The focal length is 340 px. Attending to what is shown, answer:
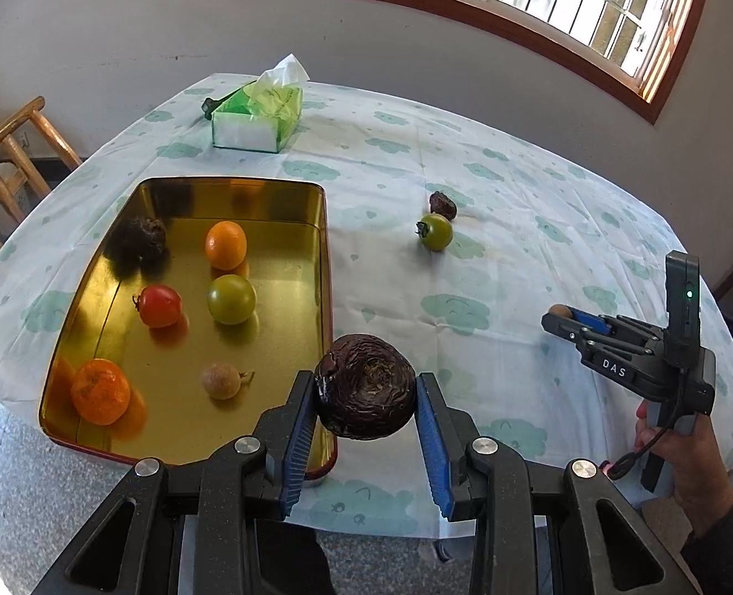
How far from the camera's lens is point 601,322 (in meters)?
0.266

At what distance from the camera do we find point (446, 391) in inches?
9.44

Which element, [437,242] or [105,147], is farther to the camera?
[105,147]

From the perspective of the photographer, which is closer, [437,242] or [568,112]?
[437,242]

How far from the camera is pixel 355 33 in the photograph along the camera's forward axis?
78.2 cm

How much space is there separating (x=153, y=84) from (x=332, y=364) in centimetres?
133.3

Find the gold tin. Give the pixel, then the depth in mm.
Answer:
(307, 206), 301 mm

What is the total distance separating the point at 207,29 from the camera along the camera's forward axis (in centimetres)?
74.4

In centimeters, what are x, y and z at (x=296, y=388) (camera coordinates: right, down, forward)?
(-2.3, 2.9, 10.5)

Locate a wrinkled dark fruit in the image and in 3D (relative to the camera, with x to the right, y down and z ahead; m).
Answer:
(365, 387), at (0.000, 0.029, 0.106)

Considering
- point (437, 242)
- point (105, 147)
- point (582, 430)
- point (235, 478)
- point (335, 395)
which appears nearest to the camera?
point (235, 478)

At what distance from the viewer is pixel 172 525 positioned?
2.26 inches

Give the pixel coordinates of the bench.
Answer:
[2, 178]

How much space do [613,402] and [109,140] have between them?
5.638ft

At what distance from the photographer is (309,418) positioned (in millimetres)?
101

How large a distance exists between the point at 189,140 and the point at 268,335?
33.5 centimetres

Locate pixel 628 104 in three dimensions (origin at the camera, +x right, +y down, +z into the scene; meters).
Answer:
(0.943, -0.689, 0.791)

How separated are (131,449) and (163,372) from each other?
2.36 inches

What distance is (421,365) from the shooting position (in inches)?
9.88

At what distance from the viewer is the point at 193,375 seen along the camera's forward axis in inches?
8.08
